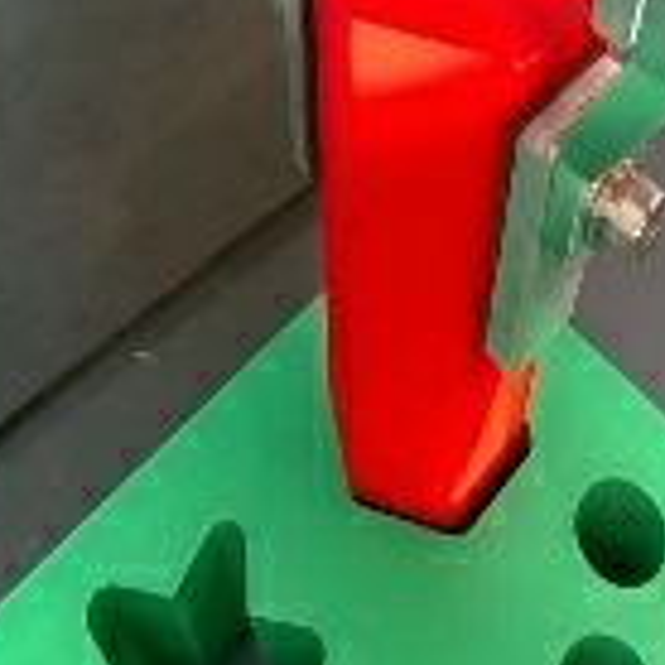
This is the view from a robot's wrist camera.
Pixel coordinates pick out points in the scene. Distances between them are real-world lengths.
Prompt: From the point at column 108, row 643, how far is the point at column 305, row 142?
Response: about 4.1 inches

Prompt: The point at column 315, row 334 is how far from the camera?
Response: about 8.3 inches

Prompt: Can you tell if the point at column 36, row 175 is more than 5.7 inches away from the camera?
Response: yes

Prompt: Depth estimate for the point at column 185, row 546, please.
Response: about 7.2 inches

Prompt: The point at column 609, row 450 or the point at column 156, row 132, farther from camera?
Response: the point at column 156, row 132

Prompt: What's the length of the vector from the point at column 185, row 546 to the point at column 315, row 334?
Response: about 2.2 inches

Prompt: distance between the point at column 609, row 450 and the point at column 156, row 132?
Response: about 7.0 inches

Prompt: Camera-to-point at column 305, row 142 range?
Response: about 6.0 inches

